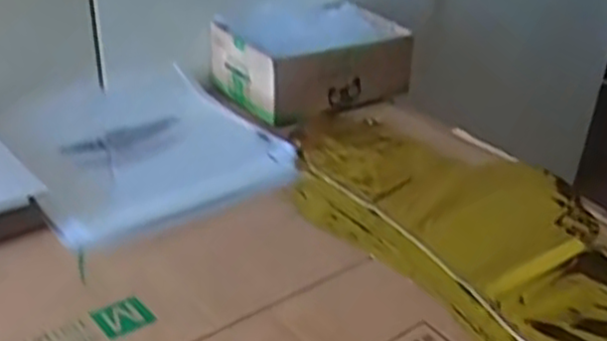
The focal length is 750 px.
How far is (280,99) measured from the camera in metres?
0.761

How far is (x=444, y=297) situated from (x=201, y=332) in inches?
6.99

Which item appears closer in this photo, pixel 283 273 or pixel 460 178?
pixel 283 273

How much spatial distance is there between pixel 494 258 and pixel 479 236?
0.029 m

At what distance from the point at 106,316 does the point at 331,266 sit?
0.162 meters

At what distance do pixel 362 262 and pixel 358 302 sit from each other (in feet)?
0.166

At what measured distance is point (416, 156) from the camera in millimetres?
758

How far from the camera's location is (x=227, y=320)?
1.703ft

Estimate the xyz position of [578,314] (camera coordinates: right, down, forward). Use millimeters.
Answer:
(204, 107, 535)

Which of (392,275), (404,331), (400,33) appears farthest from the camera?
(400,33)

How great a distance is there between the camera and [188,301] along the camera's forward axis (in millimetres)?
529

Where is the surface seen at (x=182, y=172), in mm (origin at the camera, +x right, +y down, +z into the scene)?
(-109, 2, 691)

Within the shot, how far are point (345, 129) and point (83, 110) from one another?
259 millimetres

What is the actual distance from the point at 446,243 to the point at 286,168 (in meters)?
0.191

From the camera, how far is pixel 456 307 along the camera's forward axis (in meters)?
0.536

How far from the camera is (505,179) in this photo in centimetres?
71.2

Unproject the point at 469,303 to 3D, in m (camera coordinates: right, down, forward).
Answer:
(0.122, 0.098, 0.538)

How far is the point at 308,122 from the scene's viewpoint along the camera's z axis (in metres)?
0.772

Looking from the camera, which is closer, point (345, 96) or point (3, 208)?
point (3, 208)

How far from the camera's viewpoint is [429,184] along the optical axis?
29.84 inches

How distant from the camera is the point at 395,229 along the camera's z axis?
608mm

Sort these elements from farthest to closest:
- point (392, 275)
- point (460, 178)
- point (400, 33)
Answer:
point (400, 33), point (460, 178), point (392, 275)
